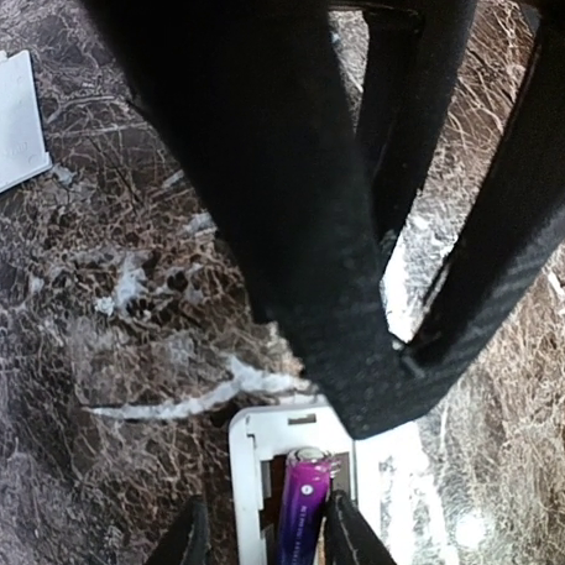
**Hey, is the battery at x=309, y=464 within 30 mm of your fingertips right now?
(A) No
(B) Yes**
B

